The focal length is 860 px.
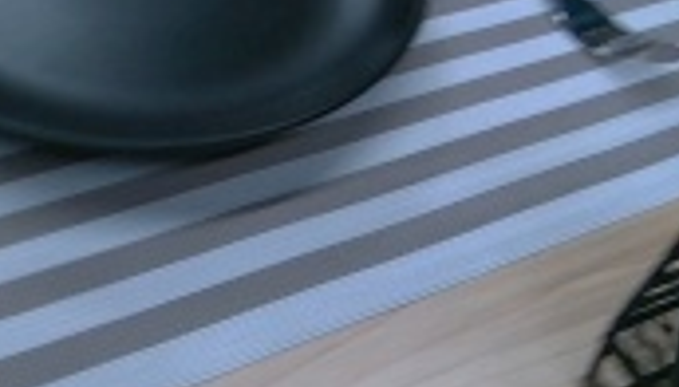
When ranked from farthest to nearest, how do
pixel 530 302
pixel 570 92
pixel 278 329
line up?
1. pixel 570 92
2. pixel 530 302
3. pixel 278 329

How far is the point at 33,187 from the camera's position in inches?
9.76

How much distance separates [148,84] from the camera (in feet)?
0.914

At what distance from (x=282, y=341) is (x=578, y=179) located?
12.1cm

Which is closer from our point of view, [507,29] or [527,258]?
[527,258]

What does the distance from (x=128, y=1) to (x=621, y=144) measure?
0.180 meters

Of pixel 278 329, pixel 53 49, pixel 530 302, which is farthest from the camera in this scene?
pixel 53 49

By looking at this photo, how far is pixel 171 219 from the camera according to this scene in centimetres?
25.1

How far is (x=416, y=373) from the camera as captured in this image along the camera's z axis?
237 millimetres

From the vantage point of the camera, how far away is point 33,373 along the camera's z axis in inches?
8.32

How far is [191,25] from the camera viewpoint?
0.301 metres

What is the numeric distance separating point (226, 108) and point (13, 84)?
0.228 feet

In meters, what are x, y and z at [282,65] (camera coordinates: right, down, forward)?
(-0.020, -0.044, 0.295)

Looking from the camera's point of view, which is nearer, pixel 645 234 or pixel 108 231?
pixel 108 231

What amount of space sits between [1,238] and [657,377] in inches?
7.19

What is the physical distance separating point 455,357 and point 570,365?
0.033 meters

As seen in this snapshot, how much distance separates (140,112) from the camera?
270 mm

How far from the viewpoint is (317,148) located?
281 mm

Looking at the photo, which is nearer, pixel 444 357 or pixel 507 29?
pixel 444 357

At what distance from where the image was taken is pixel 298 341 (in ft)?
0.768

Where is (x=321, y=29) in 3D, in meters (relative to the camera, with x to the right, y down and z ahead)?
(-0.007, -0.058, 0.309)

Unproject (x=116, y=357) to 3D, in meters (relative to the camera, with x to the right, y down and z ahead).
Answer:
(-0.059, 0.043, 0.219)
